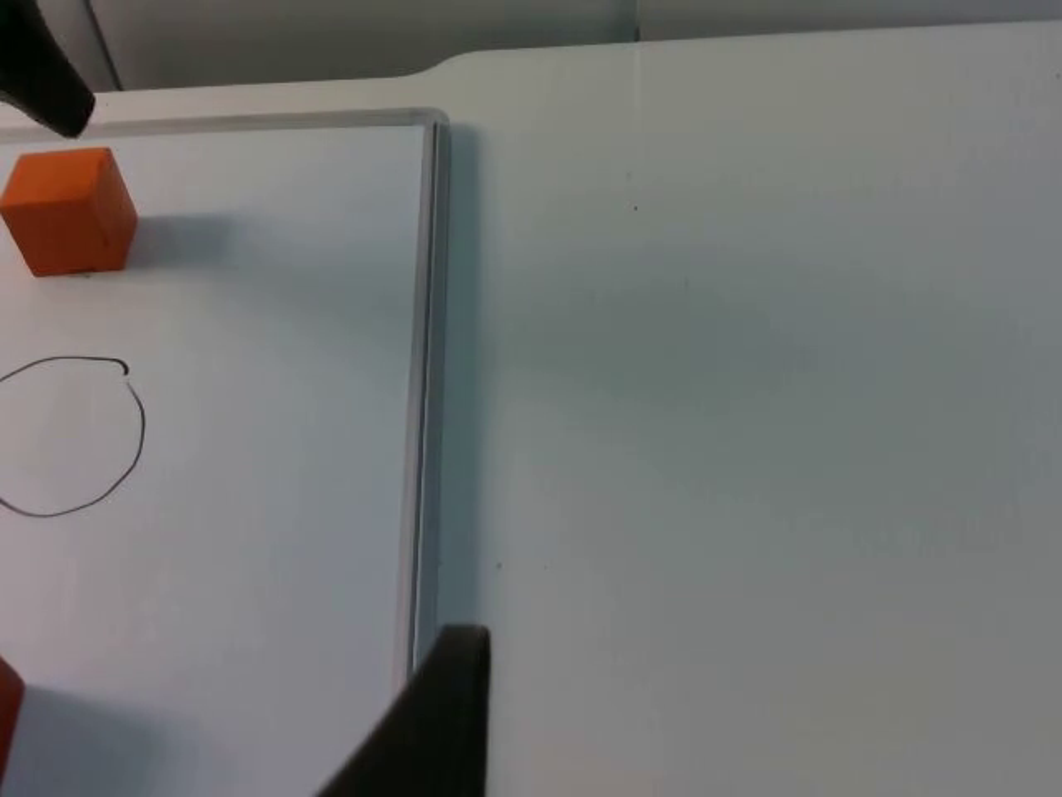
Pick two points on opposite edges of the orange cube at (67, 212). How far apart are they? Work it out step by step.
Real span ≈ 6.6 cm
Edge pixels: (63, 152), (73, 273)
Span in the image = √((73 − 63)² + (273 − 152)²) = 121 px
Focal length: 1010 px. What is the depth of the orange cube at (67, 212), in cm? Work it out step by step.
Distance from the camera = focal length × real span ÷ span in the image = 1010 × 6.6 ÷ 121 = 55.1 cm
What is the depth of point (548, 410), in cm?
50.2
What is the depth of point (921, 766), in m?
0.38
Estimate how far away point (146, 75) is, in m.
0.79
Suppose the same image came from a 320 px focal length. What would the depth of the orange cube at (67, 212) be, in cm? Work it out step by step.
Distance from the camera = focal length × real span ÷ span in the image = 320 × 6.6 ÷ 121 = 17.5 cm
